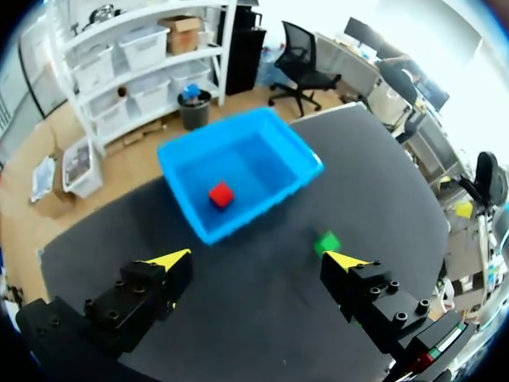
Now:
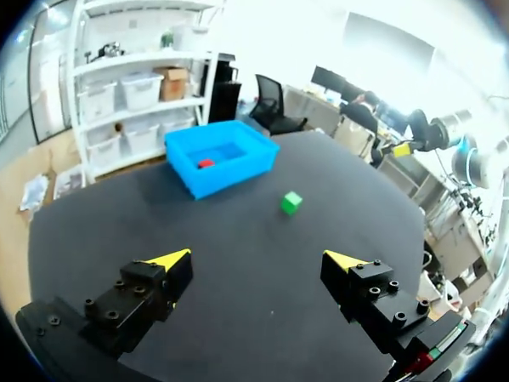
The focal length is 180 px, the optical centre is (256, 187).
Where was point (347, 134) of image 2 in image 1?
[383, 100]
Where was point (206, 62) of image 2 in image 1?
[223, 8]
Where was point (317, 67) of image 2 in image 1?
[351, 18]
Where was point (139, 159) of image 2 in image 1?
[150, 118]
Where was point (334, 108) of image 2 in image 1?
[369, 65]
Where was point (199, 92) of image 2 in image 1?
[216, 40]
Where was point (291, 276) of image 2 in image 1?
[308, 332]
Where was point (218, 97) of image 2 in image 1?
[239, 45]
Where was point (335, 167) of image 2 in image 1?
[378, 168]
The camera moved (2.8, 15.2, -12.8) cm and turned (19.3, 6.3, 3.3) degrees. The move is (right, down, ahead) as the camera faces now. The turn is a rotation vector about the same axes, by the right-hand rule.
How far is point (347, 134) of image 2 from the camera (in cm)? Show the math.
Match in image 1: (383, 100)
Lens distortion: too large to triangulate
Estimated depth ≈ 167.5 cm
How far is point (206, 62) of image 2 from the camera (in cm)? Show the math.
Match in image 1: (223, 8)
Lens distortion: too large to triangulate
Estimated depth ≈ 139.0 cm
